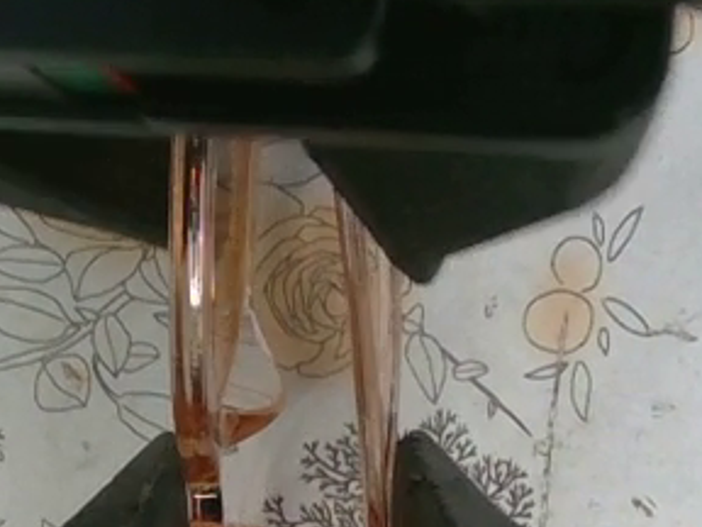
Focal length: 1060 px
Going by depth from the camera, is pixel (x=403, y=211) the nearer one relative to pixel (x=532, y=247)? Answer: yep
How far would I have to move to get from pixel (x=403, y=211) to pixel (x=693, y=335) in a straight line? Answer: 4.2in
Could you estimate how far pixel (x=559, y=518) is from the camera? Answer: 7.3in
